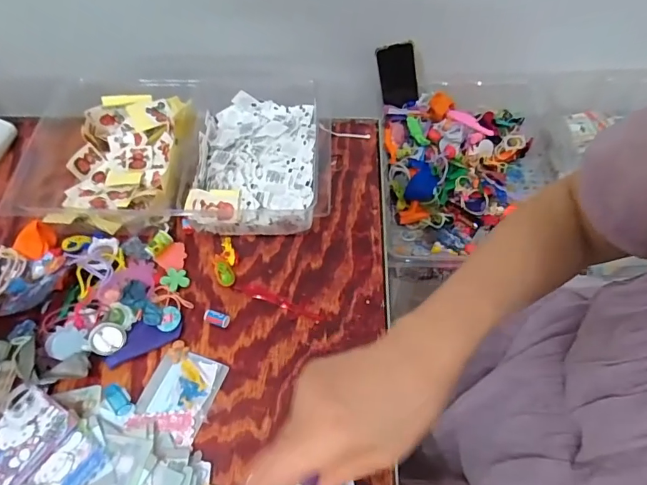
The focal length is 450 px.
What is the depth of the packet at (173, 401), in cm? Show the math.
Edge pixels: (197, 354), (159, 431)
True size ≈ 7.8 cm
Size in the image = sqrt((197 - 159)^2 + (431 - 354)^2) = 86 px
Depth = focal length * true size / size in the image = 450 * 7.8 / 86 = 40.8 cm
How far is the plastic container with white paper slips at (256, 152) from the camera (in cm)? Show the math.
Edge pixels: (243, 89), (243, 235)
True size ≈ 16.9 cm
Size in the image = 235 - 89 = 146 px
Depth = focal length * true size / size in the image = 450 * 16.9 / 146 = 52.1 cm
